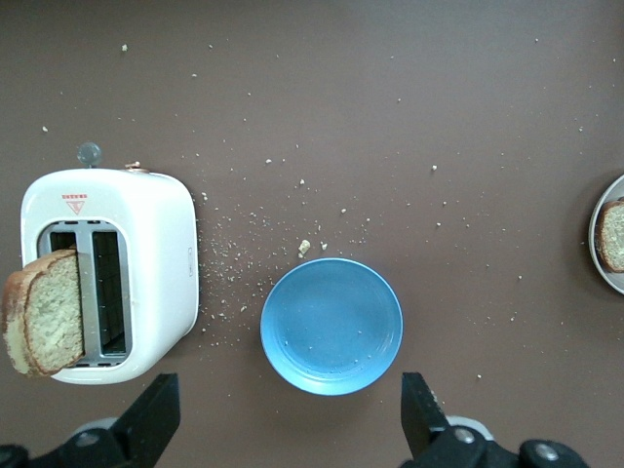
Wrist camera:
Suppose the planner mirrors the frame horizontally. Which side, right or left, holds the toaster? right
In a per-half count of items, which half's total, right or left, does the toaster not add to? right
